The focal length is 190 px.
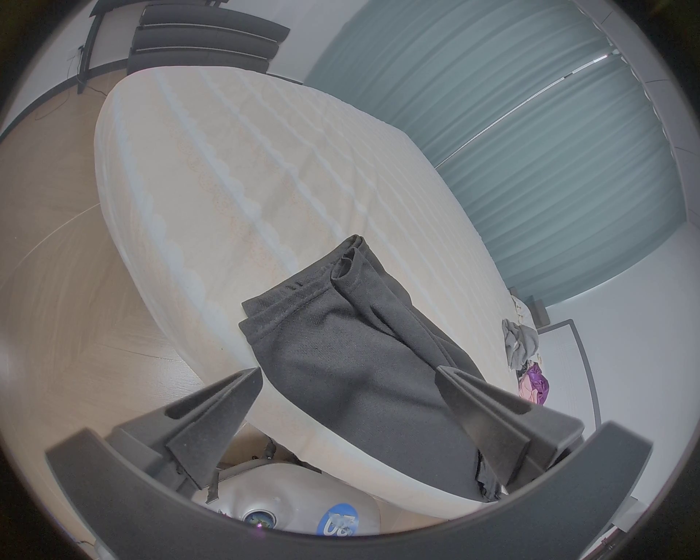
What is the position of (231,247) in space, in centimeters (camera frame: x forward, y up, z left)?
(13.1, 2.5, 9.2)

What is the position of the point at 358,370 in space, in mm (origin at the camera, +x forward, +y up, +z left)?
(150, -76, -8)

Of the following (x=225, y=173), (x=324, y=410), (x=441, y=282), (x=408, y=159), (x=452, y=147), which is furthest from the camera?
(x=452, y=147)

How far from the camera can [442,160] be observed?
127.0 centimetres

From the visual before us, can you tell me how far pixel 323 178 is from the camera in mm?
237

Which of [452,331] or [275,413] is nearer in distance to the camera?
[275,413]

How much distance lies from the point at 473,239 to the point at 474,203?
75.8cm

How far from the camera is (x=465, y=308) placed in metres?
0.385

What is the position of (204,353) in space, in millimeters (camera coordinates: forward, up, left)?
(103, -49, 97)

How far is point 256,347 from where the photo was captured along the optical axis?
11.6 centimetres

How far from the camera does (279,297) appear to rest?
0.137 meters

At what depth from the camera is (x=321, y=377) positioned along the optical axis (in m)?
0.130

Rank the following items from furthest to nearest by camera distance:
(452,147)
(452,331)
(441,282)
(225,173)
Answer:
(452,147) > (441,282) > (452,331) > (225,173)

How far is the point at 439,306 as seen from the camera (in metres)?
0.304

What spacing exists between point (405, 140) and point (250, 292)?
1173mm

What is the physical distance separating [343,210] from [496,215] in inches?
65.17

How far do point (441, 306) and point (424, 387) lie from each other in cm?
16.0

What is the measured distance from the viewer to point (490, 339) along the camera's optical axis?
1.468ft

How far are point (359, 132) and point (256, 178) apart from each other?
0.407 m

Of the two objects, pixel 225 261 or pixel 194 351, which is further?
pixel 225 261

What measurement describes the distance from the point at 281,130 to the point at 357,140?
0.233 metres

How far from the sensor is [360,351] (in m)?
0.160
